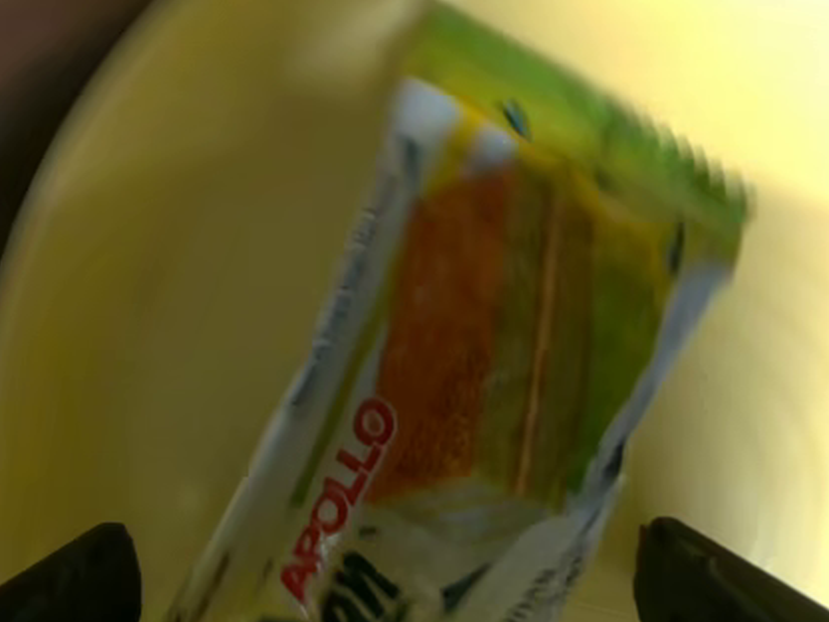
I can touch the plate at [824, 438] with my fingertips by moving 6.6 cm right, 1.6 cm up and 0.7 cm forward.
